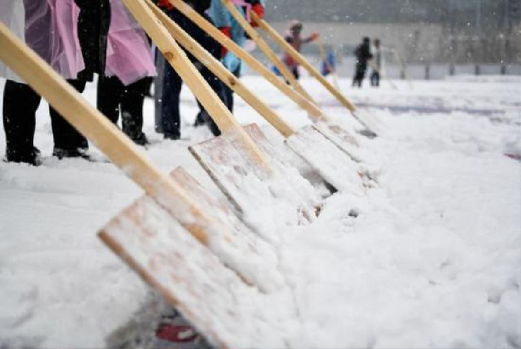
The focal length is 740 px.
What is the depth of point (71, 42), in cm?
353.2
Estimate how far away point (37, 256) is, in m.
2.69
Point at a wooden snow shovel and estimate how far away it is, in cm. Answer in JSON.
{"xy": [309, 67], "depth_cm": 486.8}
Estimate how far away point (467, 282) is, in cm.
260.5
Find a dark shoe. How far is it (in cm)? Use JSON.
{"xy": [70, 153], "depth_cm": 384.6}
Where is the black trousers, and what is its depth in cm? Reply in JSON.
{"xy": [177, 83], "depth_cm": 466.8}
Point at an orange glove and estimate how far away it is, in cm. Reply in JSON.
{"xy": [227, 34], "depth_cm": 485.0}
